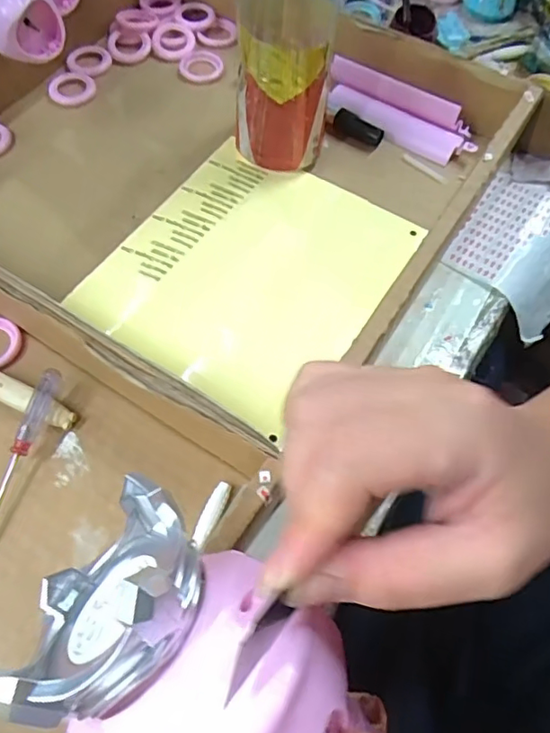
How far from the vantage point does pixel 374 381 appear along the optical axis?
0.17 meters

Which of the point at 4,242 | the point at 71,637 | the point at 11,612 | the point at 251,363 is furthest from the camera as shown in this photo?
the point at 4,242

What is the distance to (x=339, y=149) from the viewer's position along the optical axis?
0.45m

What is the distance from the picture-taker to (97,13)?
50.8 cm

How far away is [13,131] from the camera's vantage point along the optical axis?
17.35 inches

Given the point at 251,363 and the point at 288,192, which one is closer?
the point at 251,363

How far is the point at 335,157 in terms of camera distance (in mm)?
447

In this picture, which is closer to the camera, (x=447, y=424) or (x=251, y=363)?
(x=447, y=424)

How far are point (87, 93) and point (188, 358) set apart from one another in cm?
26.8

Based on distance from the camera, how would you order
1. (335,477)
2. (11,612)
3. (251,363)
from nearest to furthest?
1. (335,477)
2. (11,612)
3. (251,363)

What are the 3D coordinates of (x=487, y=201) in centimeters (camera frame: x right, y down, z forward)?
(16.4, -12.7, 43.5)

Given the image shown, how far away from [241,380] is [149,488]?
15.8cm

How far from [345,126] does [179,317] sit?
0.23 m

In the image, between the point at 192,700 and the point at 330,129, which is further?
the point at 330,129

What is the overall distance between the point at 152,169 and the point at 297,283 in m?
0.15

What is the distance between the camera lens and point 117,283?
0.36m

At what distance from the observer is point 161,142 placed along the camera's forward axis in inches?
17.50

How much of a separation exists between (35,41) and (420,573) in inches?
16.35

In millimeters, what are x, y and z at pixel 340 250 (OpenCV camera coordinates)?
(46, -82, 398)

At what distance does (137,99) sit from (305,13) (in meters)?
0.15

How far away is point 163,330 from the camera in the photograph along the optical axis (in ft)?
1.14

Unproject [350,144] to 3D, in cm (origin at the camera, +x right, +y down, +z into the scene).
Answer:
(6.0, -17.8, 45.2)

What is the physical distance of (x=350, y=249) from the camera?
39.8cm
